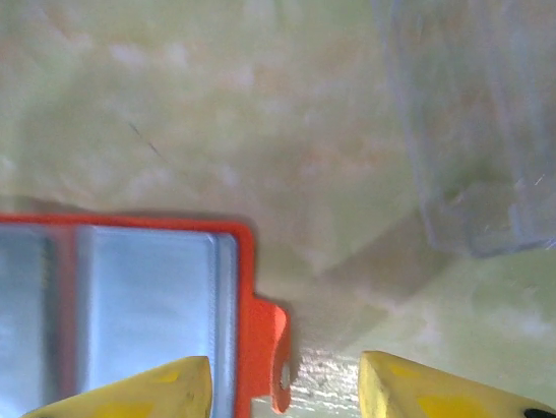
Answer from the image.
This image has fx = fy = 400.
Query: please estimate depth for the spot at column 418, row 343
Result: Roughly 150 mm.
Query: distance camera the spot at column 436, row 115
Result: 146 mm.
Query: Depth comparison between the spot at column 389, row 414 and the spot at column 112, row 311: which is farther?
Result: The more distant is the spot at column 112, row 311.
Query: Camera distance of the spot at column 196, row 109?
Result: The spot at column 196, row 109 sits about 162 mm away.
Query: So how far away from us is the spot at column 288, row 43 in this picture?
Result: Maybe 155 mm.
